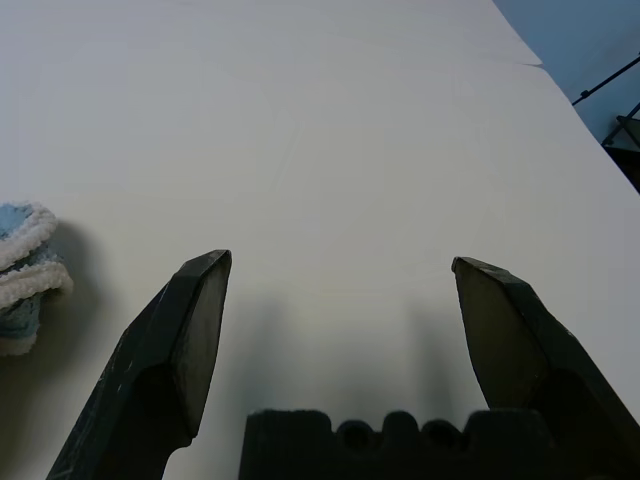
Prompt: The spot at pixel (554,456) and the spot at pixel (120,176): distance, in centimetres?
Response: They're about 19.9 centimetres apart.

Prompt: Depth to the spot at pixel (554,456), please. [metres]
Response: Its depth is about 0.061 metres.

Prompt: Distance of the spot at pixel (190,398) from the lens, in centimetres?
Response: 8.3 centimetres or so.

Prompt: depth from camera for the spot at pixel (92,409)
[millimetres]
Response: 65 millimetres from the camera.

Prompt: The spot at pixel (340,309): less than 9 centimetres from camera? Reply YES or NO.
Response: NO

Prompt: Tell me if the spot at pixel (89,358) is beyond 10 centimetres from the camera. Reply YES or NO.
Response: YES

